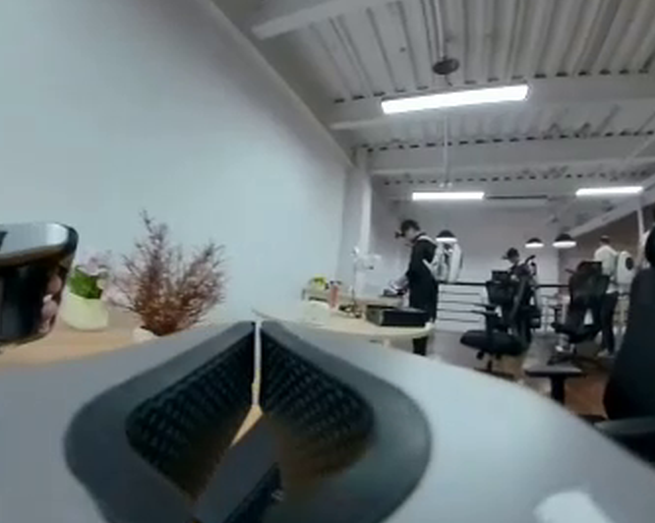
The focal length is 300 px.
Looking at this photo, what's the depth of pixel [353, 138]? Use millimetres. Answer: Somewhere near 4203 mm.
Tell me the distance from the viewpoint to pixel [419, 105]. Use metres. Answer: The depth is 2.208 m.
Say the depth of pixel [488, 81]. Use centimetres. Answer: I'd estimate 263.2 cm.
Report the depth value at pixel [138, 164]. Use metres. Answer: Its depth is about 1.248 m.
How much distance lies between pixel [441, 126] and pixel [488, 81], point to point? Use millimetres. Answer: Just about 1042 mm.
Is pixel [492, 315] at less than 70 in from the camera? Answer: no
